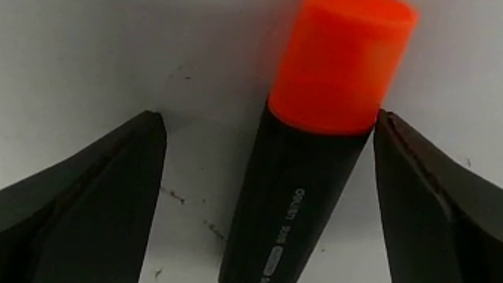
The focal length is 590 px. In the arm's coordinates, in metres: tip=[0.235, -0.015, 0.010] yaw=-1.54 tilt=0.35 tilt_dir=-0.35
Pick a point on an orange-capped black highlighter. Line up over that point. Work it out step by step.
Orange-capped black highlighter: at (314, 155)
Where the gripper would land: (267, 122)
Gap right in the image ~ 0.010 m
Gap up in the image ~ -0.001 m
Image right, in the arm's axes = (cos(yaw), sin(yaw)) = (cos(-1.54), sin(-1.54)) = (0.031, -1.000)
Image up, in the arm's axes = (-sin(yaw), cos(yaw)) = (1.000, 0.031)
Move = gap right * image right + gap up * image up = 0.010 * (0.031, -1.000) + (-0.001) * (1.000, 0.031) = (-0.001, -0.010) m
New position = tip + move = (0.235, -0.015) + (-0.001, -0.010) = (0.234, -0.025) m
Length of the move = sqrt((-0.001)**2 + (-0.010)**2) = 0.010 m
Already lined up (within 0.02 m)? 0.010 < 0.02, so yes
